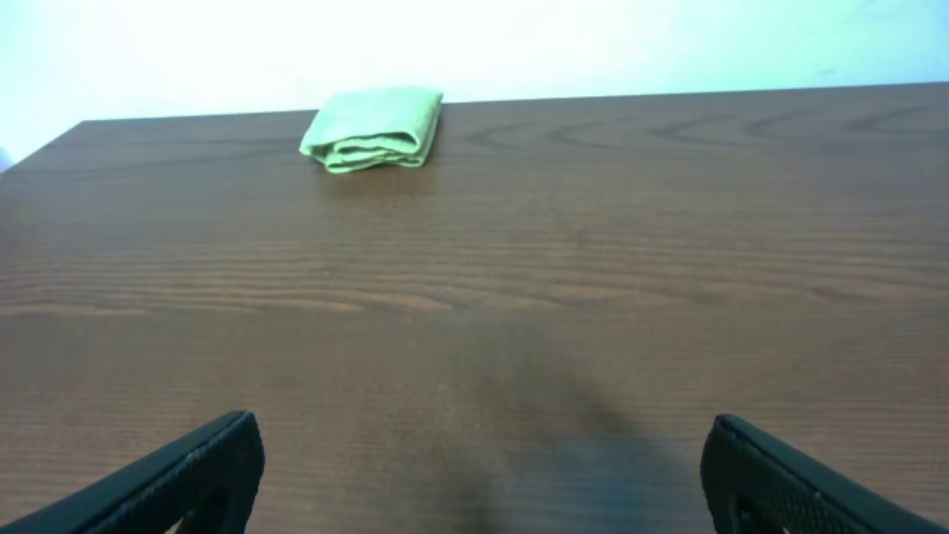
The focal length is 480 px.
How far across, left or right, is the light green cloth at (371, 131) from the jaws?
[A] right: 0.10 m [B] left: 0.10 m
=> [B] left: 0.10 m
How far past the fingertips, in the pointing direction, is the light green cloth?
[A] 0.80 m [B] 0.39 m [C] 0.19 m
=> [B] 0.39 m
